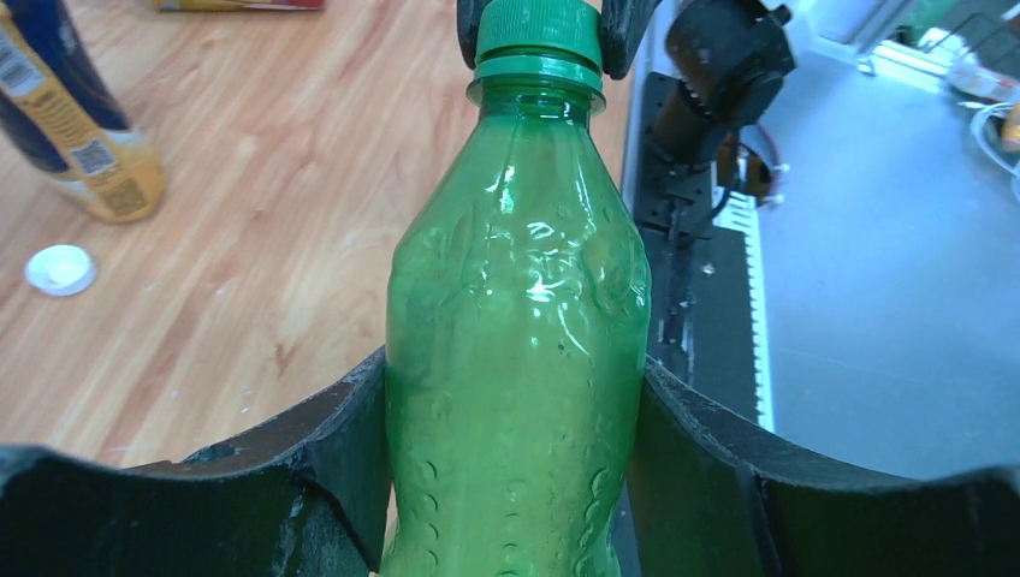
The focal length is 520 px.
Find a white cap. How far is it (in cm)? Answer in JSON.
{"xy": [61, 267], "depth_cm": 31.1}
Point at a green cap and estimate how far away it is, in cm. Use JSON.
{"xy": [540, 24], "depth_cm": 10.1}
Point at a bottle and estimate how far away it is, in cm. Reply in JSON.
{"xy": [519, 301], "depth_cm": 9.5}
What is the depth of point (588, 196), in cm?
10.3
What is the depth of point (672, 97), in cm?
44.0
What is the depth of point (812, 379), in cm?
40.1
